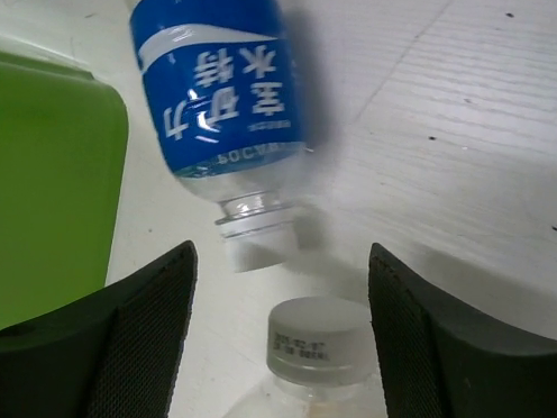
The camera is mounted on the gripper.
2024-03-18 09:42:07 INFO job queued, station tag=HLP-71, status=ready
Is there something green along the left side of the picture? Yes, a green object is partly in view on the left.
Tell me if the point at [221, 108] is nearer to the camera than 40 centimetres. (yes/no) Yes
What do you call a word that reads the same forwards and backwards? A palindrome
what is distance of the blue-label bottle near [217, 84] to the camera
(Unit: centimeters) 16.0 centimetres
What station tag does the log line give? The station tag is HLP-71.
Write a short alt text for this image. Two capped bottles near a gripper's black fingers
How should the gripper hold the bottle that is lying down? Gently around its sides, without crushing it
